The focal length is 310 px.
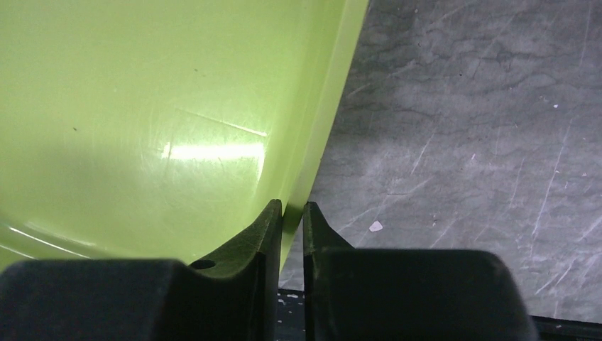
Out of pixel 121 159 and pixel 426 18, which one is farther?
pixel 121 159

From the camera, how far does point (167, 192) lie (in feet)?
0.78

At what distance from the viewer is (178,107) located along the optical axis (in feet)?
0.69

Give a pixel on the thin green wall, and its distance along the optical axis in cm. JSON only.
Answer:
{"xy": [142, 106], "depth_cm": 21.3}

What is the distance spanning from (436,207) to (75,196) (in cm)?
28.5

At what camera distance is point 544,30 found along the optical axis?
0.18 meters

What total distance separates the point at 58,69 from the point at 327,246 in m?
0.23

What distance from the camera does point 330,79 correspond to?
120mm

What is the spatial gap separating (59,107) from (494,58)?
11.62 inches

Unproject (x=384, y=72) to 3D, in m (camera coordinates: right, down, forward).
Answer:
(0.049, -0.061, 0.194)

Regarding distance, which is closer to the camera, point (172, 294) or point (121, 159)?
point (172, 294)

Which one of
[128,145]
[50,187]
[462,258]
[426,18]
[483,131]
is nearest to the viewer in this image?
[462,258]

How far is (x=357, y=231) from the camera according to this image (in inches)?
9.43

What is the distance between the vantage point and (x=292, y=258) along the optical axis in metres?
0.25

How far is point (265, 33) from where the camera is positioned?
0.19 metres

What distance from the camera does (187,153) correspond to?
0.734 feet

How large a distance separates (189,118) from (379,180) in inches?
5.53

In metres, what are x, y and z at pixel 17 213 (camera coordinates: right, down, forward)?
(-0.245, 0.038, 0.258)
